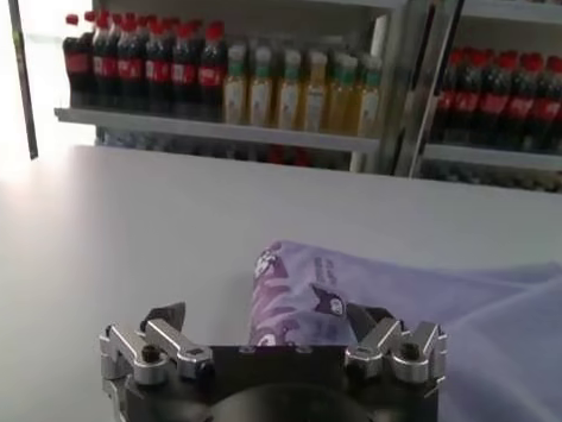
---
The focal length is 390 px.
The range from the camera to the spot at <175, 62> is ninety-nine centimetres.
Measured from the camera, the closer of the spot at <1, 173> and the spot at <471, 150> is the spot at <471, 150>.
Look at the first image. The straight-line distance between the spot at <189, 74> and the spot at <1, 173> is one hundred thirty-four centimetres.
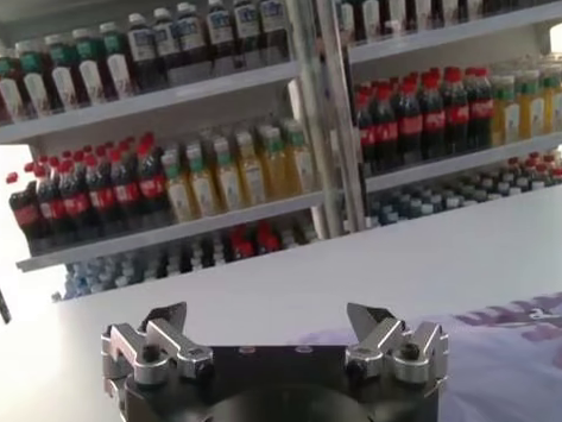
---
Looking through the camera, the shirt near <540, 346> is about thirty centimetres away.
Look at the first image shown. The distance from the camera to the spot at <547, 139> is one hundred fourteen centimetres.
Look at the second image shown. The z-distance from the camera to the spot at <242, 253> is one hundred sixteen centimetres.
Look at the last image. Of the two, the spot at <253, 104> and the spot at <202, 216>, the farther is the spot at <253, 104>.
